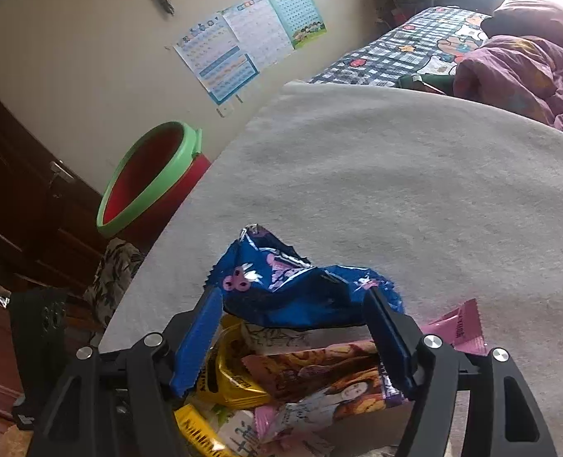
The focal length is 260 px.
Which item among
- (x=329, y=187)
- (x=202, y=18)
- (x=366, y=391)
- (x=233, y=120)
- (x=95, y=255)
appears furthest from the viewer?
(x=233, y=120)

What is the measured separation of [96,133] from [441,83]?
5.788 ft

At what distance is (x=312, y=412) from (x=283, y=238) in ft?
0.528

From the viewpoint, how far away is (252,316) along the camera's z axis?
0.413ft

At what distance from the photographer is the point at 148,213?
0.321m

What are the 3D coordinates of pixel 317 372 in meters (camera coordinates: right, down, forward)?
(0.020, 0.083, 0.130)

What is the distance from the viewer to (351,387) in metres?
0.110

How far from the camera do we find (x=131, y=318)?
28.2 centimetres

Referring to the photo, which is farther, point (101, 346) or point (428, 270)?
point (101, 346)

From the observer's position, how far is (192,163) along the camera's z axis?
1.164ft

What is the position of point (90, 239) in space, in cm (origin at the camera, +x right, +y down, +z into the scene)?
(-126.3, 7.6, 134.1)

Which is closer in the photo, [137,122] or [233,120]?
[137,122]

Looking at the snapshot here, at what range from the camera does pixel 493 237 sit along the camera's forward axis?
0.150 metres

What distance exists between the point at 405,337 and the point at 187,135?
39.0 centimetres

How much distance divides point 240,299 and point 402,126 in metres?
0.244

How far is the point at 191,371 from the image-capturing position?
73 mm

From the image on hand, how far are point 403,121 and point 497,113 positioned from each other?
12.5cm

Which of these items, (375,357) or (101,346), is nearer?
(375,357)

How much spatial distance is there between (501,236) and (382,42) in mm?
1364

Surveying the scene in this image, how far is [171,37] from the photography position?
1.120 meters

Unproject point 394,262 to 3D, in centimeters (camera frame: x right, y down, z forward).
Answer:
(8.7, 2.6, 18.2)

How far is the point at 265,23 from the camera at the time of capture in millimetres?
1389

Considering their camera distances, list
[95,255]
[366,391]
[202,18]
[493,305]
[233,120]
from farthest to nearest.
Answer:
[233,120]
[95,255]
[202,18]
[493,305]
[366,391]
